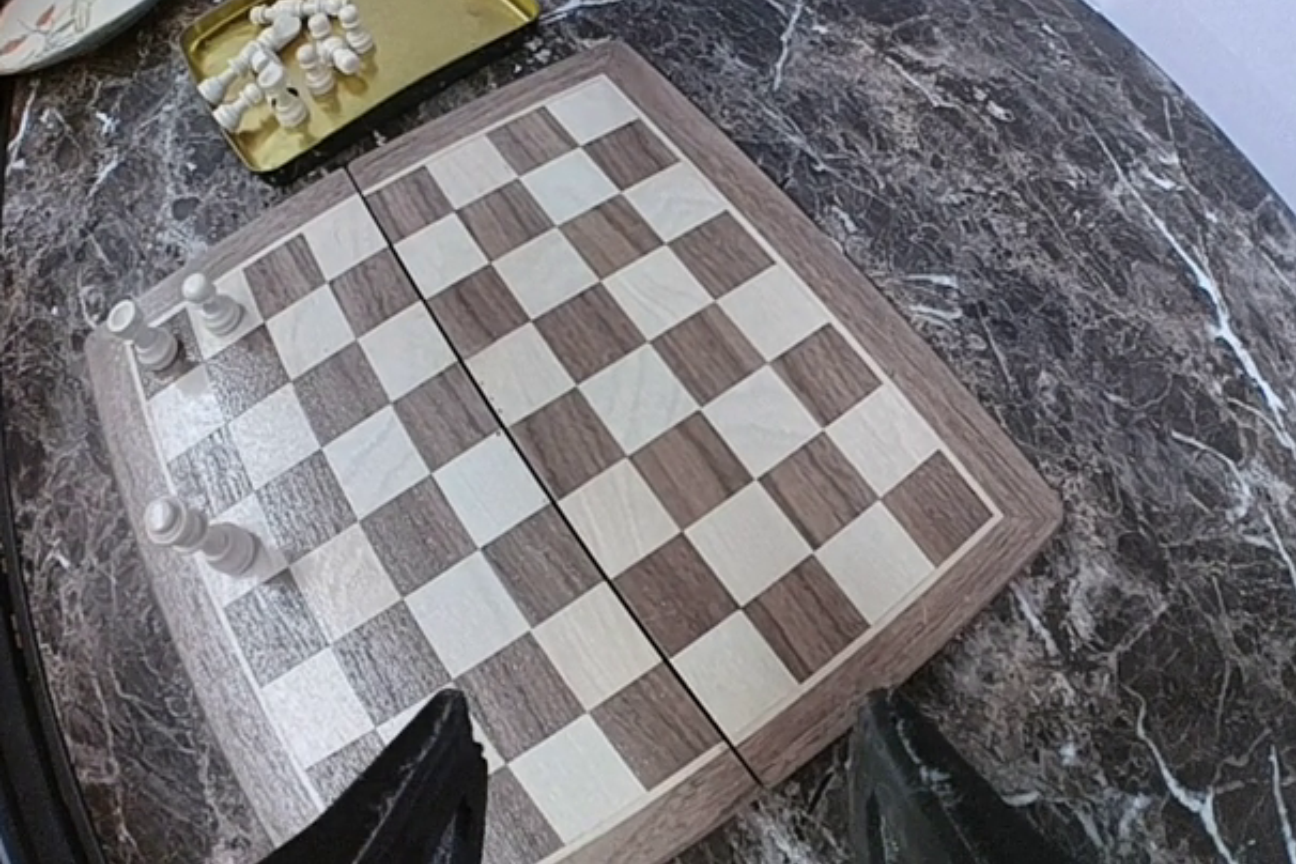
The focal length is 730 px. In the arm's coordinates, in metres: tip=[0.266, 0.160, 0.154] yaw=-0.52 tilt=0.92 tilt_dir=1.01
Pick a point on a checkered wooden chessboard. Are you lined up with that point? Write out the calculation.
Checkered wooden chessboard: pixel (552, 430)
Spot straight below the gripper: (643, 717)
Offset right in the image: about -0.032 m
Offset up in the image: about 0.091 m
Image right, in the arm's axes = (cos(yaw), sin(yaw)) = (cos(-0.52), sin(-0.52)) = (0.868, -0.497)
Image up, in the arm's axes = (-sin(yaw), cos(yaw)) = (0.497, 0.868)
Move = offset right * image right + offset up * image up = -0.032 * (0.868, -0.497) + 0.091 * (0.497, 0.868) = (0.017, 0.095) m
Target = tip + move = (0.266, 0.160) + (0.017, 0.095) = (0.283, 0.255) m
Length of the move = sqrt(0.017^2 + 0.095^2) = 0.097 m
Lined up (within 0.02 m)? 0.097 >= 0.02, so no
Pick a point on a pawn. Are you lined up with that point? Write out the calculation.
Pawn: pixel (221, 313)
Spot straight below the gripper: (643, 717)
Offset right in the image: about -0.165 m
Offset up in the image: about 0.130 m
Image right, in the arm's axes = (cos(yaw), sin(yaw)) = (cos(-0.52), sin(-0.52)) = (0.868, -0.497)
Image up, in the arm's axes = (-sin(yaw), cos(yaw)) = (0.497, 0.868)
Move = offset right * image right + offset up * image up = -0.165 * (0.868, -0.497) + 0.130 * (0.497, 0.868) = (-0.079, 0.195) m
Target = tip + move = (0.266, 0.160) + (-0.079, 0.195) = (0.187, 0.355) m
Length of the move = sqrt((-0.079)^2 + 0.195^2) = 0.210 m
Lined up (within 0.02 m)? 0.210 >= 0.02, so no
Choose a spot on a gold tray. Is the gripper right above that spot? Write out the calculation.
Gold tray: pixel (435, 3)
Spot straight below the gripper: (643, 717)
Offset right in the image: about -0.126 m
Offset up in the image: about 0.357 m
Image right, in the arm's axes = (cos(yaw), sin(yaw)) = (cos(-0.52), sin(-0.52)) = (0.868, -0.497)
Image up, in the arm's axes = (-sin(yaw), cos(yaw)) = (0.497, 0.868)
Move = offset right * image right + offset up * image up = -0.126 * (0.868, -0.497) + 0.357 * (0.497, 0.868) = (0.068, 0.372) m
Target = tip + move = (0.266, 0.160) + (0.068, 0.372) = (0.334, 0.532) m
Length of the move = sqrt(0.068^2 + 0.372^2) = 0.378 m
Lined up (within 0.02 m)? 0.378 >= 0.02, so no
